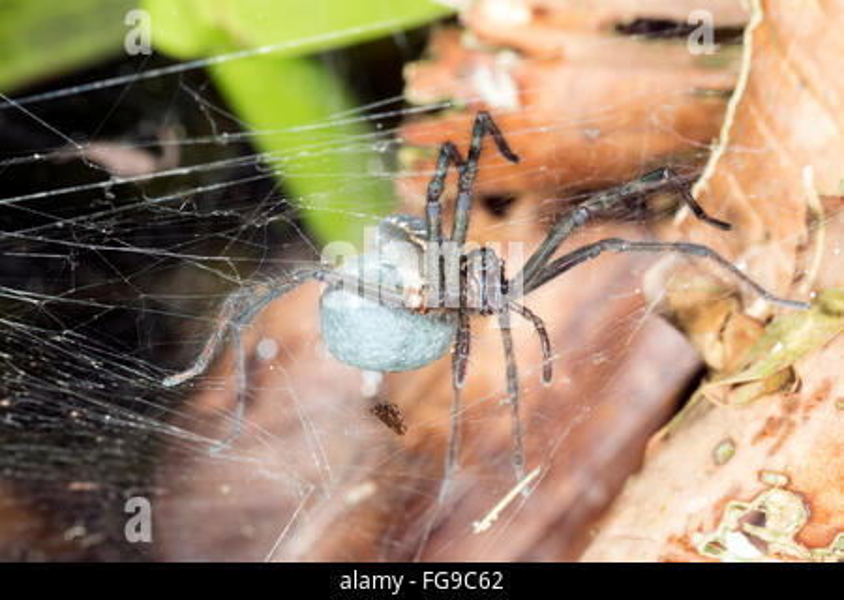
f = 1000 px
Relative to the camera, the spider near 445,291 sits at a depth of 3 inches.
